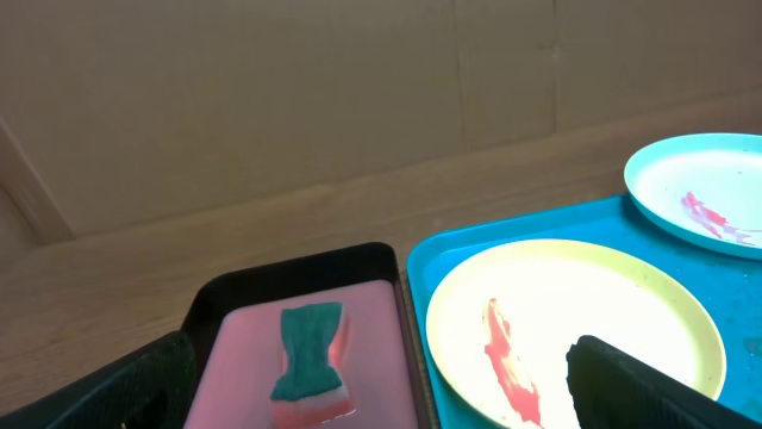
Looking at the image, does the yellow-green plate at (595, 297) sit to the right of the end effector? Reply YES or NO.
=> YES
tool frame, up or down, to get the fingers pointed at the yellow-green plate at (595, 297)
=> down
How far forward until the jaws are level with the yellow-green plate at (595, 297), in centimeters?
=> 17.5
